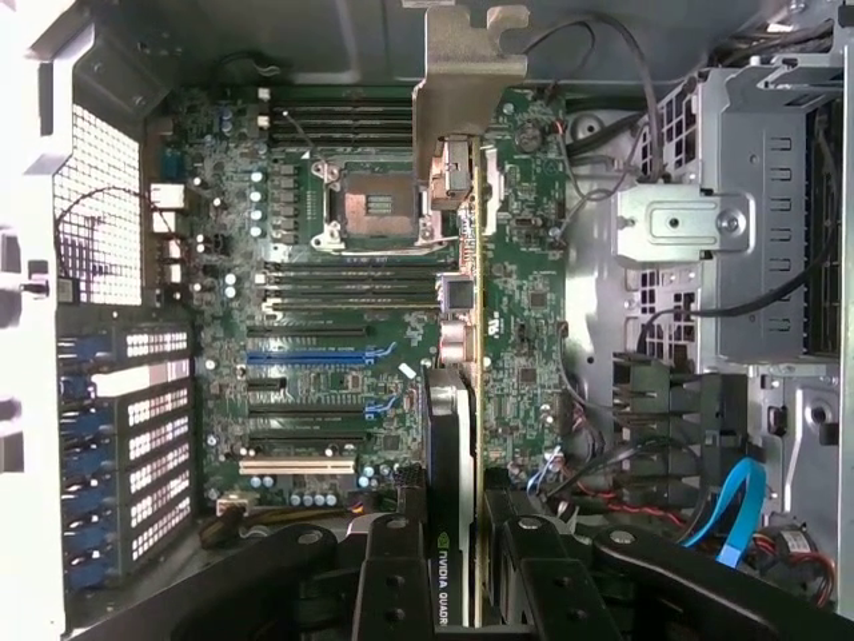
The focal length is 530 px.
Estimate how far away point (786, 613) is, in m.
0.080
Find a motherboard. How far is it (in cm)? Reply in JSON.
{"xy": [334, 287], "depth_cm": 40.0}
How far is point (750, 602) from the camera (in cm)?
8.3
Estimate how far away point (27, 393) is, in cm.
25.0
